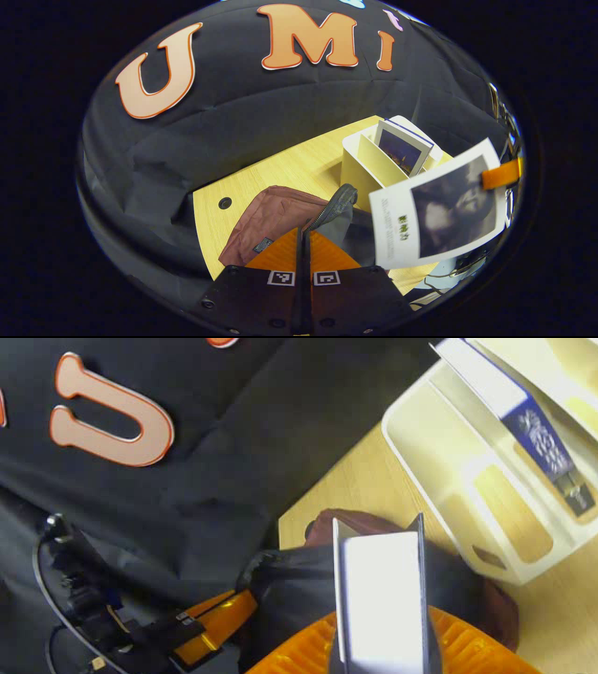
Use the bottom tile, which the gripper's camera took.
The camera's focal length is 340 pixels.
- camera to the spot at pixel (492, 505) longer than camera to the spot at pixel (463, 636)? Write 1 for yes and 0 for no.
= 1
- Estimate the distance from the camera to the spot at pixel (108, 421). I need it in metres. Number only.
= 0.570
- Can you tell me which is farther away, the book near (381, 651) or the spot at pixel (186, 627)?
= spot at pixel (186, 627)
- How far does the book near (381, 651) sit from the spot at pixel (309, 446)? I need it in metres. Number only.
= 0.625
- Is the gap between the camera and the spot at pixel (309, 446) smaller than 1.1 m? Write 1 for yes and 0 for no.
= 1
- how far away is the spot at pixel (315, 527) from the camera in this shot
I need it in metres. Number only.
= 0.566
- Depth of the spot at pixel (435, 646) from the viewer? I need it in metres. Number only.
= 0.103
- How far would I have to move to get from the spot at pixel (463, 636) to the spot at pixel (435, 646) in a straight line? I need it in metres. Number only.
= 0.012
